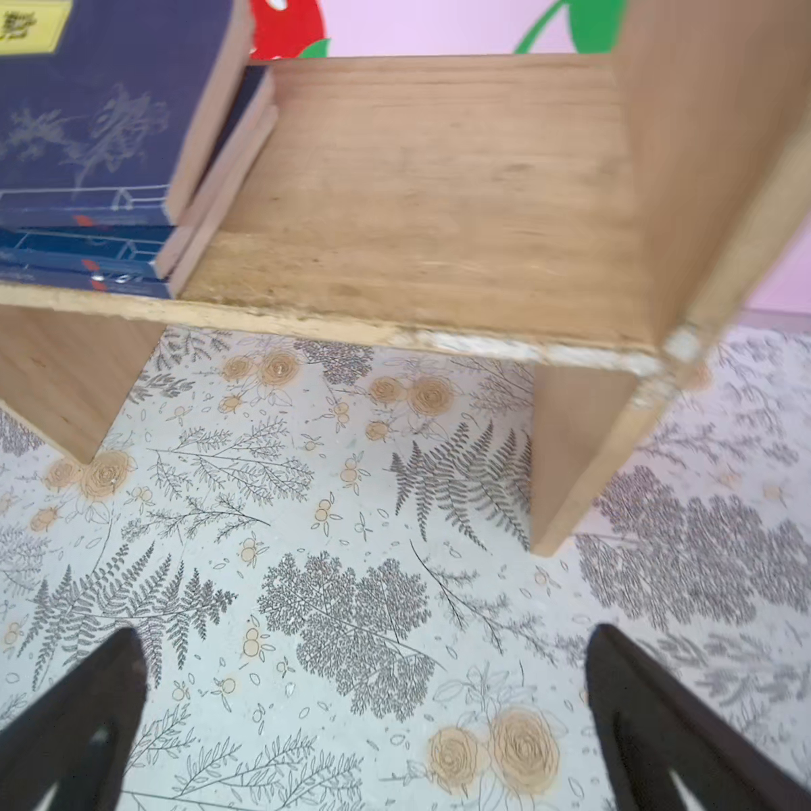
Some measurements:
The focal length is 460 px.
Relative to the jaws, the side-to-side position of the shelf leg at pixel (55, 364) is 24.9 cm left.
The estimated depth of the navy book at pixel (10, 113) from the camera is 19.1 cm.
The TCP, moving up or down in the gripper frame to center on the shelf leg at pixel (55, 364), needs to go 5.1 cm down.
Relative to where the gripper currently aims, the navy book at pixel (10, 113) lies 15.1 cm left and 10.2 cm up.
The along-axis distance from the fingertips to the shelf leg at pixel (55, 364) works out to 26.9 cm.
